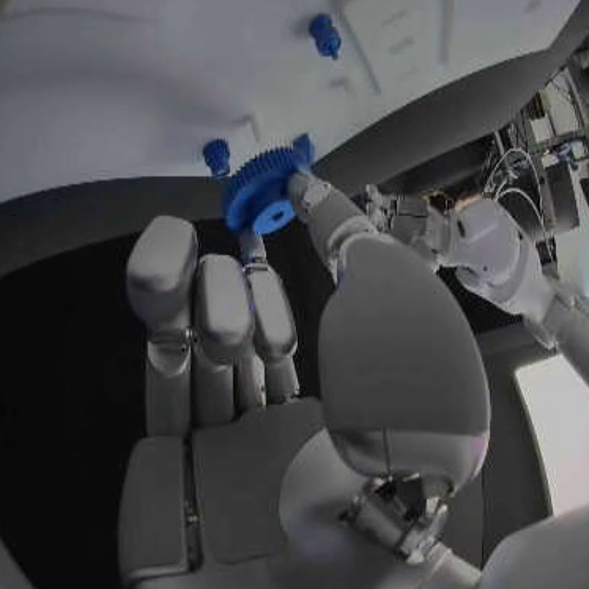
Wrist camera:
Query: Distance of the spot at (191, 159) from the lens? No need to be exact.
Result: Somewhere near 155mm.
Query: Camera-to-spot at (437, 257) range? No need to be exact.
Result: Maybe 254mm.
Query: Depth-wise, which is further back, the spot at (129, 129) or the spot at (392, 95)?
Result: That's the spot at (392, 95).
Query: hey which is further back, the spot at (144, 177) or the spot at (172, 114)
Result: The spot at (144, 177) is farther.
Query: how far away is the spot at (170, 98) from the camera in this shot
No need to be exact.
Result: 90mm, roughly.
